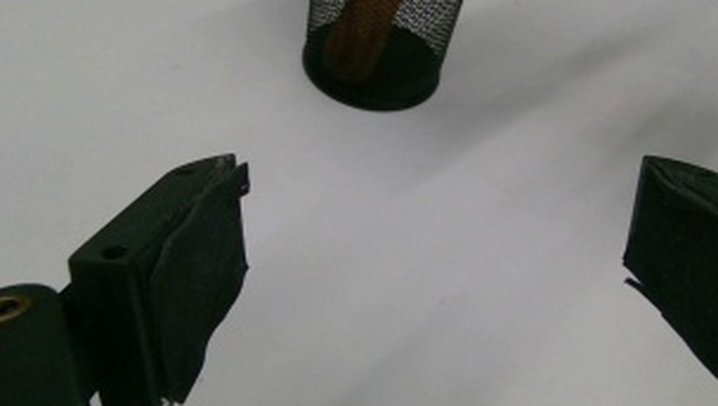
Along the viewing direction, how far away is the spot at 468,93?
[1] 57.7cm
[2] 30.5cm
2
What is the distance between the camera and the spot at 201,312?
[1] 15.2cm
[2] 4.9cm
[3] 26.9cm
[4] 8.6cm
4
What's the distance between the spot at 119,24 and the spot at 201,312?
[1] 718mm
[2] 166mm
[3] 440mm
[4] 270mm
4
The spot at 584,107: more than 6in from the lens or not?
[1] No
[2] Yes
2
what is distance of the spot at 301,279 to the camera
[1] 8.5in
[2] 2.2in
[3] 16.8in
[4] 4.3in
1
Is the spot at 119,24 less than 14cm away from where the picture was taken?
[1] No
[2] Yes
1
